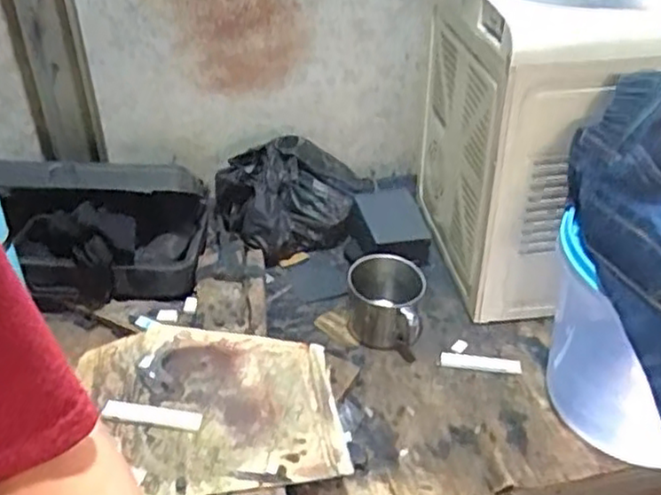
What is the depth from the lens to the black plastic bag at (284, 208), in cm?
91.9
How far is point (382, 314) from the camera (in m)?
0.732
